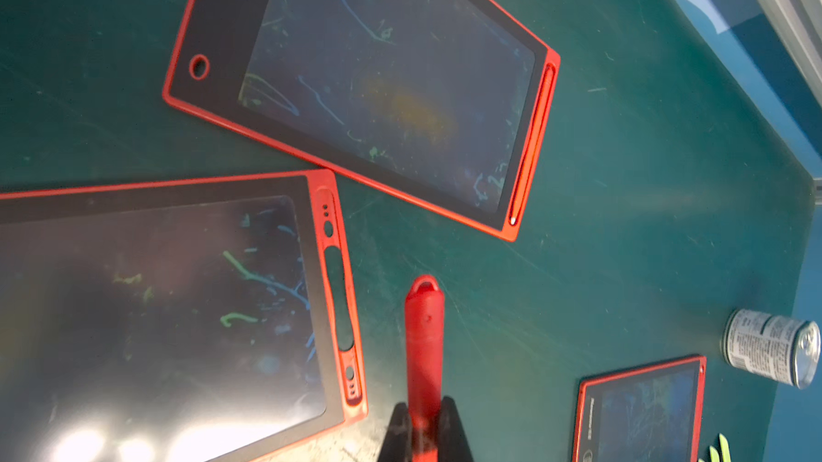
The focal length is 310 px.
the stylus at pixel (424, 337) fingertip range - 2.8 centimetres
